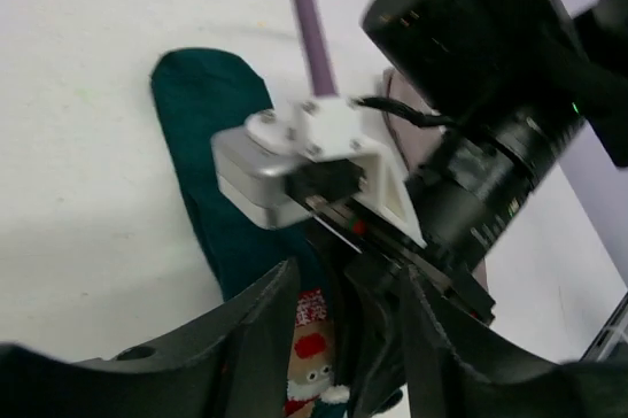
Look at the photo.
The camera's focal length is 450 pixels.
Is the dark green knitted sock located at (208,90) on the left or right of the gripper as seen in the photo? That's left.
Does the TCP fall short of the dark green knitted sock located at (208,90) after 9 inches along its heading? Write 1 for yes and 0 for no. 0
